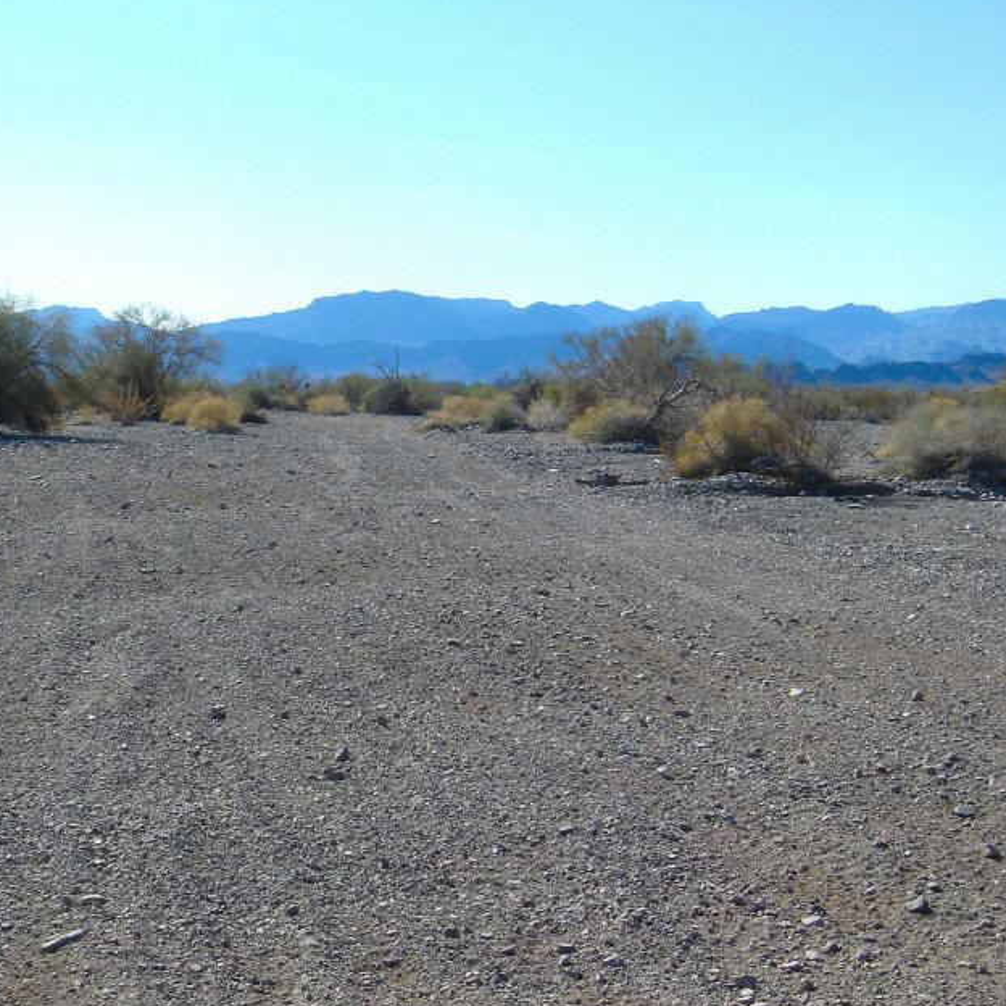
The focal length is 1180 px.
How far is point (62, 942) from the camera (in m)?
4.717
